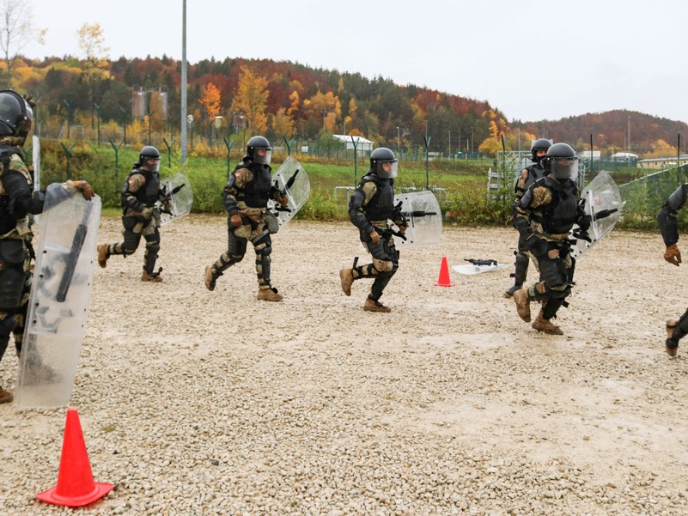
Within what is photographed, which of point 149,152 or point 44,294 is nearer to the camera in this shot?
point 44,294

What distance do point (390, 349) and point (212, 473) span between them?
2.91 m

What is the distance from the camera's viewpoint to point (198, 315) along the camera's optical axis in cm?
791

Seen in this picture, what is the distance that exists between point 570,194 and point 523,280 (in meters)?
2.53

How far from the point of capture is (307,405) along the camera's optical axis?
4905 mm

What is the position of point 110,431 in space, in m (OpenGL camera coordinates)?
(-1.38, -1.03, -4.42)

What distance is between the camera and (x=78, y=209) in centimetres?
457

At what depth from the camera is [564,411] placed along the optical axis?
15.8 feet

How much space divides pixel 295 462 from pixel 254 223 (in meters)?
5.16

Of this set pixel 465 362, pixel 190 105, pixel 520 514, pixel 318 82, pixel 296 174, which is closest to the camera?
pixel 520 514

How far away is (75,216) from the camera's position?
455cm

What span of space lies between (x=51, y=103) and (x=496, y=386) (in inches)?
1304

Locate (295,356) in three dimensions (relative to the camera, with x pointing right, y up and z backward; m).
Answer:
(-0.41, -0.83, -6.20)

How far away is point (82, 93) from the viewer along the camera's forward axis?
55403 millimetres

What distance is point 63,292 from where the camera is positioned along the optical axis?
453cm

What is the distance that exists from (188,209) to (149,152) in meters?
1.65

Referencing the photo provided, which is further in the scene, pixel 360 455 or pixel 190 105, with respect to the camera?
pixel 190 105

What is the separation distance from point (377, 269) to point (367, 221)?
54 cm

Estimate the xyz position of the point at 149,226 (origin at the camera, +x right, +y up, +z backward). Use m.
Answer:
(-2.66, 0.43, -10.16)

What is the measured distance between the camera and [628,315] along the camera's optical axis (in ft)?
26.3

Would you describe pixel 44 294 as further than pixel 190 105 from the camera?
No

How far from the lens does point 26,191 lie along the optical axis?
459cm

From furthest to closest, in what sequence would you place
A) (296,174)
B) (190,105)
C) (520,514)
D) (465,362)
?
1. (190,105)
2. (296,174)
3. (465,362)
4. (520,514)
